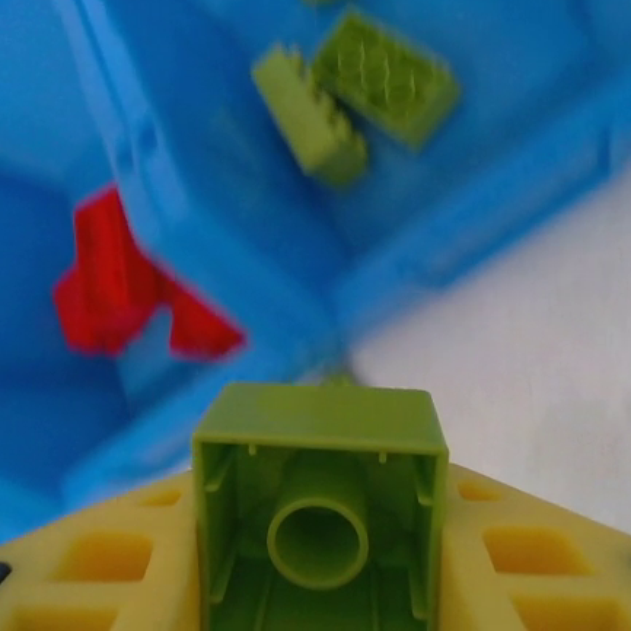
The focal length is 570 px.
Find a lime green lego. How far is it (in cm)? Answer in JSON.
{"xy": [319, 478], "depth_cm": 7.2}
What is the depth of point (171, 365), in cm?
29.9
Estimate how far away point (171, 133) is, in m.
0.18
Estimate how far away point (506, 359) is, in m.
0.22
